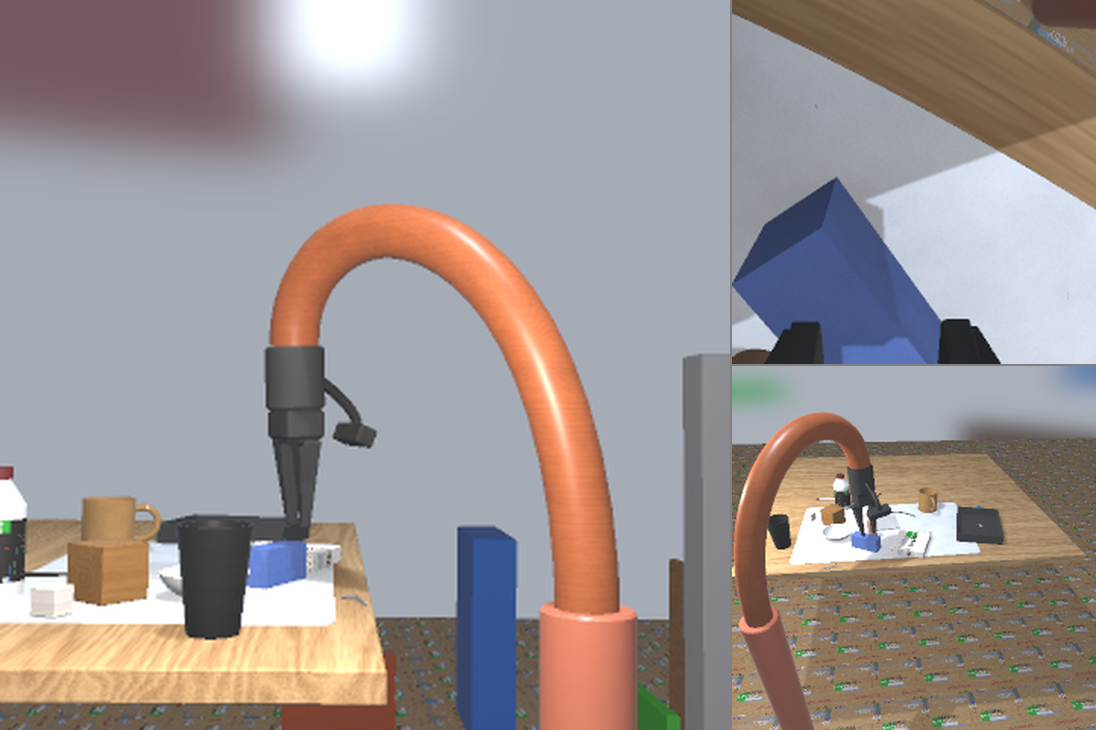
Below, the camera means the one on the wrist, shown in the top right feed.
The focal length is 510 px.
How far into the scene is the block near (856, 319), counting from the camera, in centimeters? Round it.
14 cm
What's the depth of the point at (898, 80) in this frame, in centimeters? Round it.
16 cm
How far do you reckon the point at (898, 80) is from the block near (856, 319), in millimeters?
77 mm
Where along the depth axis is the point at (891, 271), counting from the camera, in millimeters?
165 mm
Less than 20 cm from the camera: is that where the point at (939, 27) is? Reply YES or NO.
YES
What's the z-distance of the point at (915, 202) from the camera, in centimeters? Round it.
17 cm
